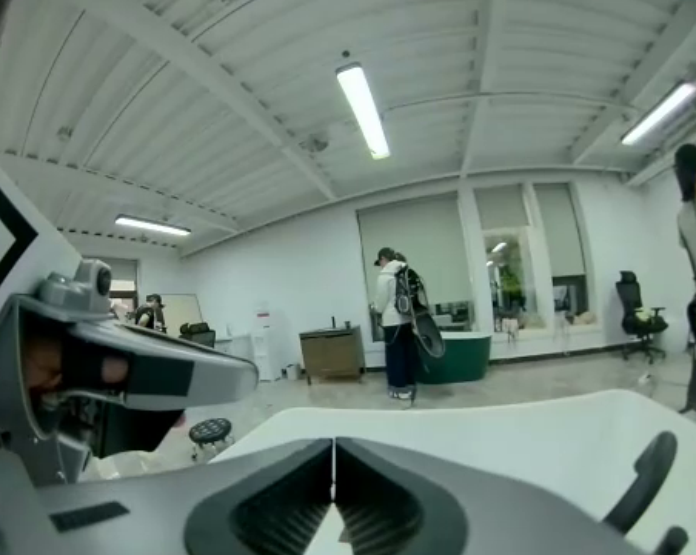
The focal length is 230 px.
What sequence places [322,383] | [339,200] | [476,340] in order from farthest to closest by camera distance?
[339,200]
[322,383]
[476,340]

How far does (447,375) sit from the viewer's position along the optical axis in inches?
95.17

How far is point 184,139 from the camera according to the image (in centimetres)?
192.5

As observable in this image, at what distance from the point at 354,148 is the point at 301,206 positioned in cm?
134.3

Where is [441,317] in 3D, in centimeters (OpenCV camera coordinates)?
(138.8, 56.1, 329.4)

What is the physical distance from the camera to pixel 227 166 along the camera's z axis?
100.90 inches

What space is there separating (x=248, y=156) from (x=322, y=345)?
249.9 centimetres

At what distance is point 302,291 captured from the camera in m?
3.765

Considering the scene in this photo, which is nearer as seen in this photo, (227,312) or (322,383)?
(322,383)

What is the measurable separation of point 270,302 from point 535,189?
4606 millimetres

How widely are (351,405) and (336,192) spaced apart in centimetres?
295.3

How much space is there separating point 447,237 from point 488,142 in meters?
1.409

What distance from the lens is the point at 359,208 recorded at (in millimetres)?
3665

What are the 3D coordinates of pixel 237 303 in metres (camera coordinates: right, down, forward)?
(-2.077, 0.445, 4.096)

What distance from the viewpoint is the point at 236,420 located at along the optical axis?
192.0 centimetres

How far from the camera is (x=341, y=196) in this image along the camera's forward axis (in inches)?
137.99

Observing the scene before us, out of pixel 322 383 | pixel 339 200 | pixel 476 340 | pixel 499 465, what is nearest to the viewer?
pixel 499 465

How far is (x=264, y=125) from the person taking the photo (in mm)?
1868

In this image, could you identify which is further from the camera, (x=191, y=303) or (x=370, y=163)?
(x=191, y=303)

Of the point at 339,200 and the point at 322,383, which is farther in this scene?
the point at 339,200

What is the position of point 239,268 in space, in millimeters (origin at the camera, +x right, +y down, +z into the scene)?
(-2030, -222, 4147)

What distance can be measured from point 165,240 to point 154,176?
86.76 inches

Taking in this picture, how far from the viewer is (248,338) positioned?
388.3cm
